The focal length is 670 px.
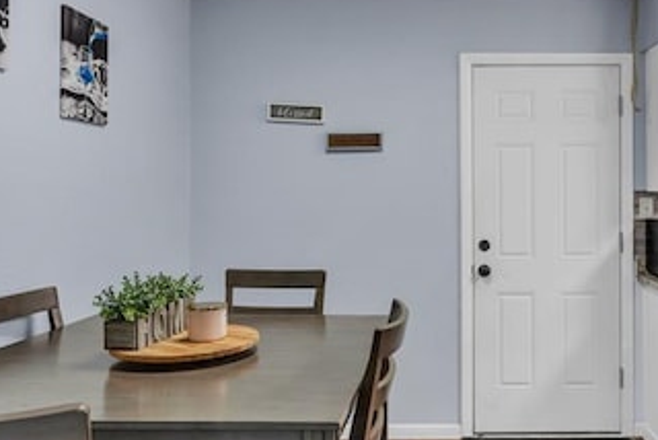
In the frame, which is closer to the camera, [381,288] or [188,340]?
[188,340]

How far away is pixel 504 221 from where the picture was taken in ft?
12.0

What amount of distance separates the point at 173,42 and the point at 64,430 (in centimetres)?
289

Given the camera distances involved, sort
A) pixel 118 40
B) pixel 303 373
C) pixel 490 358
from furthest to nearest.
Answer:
pixel 490 358
pixel 118 40
pixel 303 373

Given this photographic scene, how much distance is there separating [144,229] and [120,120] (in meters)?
0.55

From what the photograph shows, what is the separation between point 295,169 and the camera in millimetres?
3832

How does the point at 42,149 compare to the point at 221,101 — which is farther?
the point at 221,101

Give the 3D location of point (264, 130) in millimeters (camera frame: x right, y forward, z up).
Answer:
(-343, 3848, 505)

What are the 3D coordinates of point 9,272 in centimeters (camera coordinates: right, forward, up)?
(-101, 237, -16)

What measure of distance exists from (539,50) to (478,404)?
6.59 ft

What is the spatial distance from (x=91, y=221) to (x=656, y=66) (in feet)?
9.10

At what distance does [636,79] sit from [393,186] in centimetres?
148

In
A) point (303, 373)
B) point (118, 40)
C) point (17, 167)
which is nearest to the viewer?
point (303, 373)

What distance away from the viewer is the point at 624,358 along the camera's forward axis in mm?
3540

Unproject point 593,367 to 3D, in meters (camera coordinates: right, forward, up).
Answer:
(1.47, 3.59, -0.82)

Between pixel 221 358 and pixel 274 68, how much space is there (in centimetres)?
224

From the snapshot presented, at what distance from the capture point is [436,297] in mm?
3721

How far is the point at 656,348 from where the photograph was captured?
10.8 feet

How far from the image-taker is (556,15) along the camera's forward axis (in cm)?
355

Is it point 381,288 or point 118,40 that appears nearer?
point 118,40

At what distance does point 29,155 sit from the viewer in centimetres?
247

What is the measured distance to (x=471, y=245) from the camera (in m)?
3.68

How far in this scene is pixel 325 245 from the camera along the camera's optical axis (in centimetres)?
381
